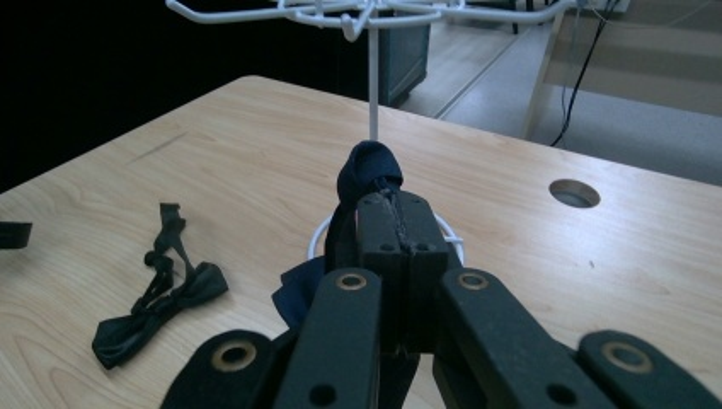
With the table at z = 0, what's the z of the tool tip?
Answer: To bring its tips level with the table, the hand must descend 0.170 m.
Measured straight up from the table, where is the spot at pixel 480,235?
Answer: The spot at pixel 480,235 is 0.000 m above the table.
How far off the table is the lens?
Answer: The camera is 0.250 m above the table.
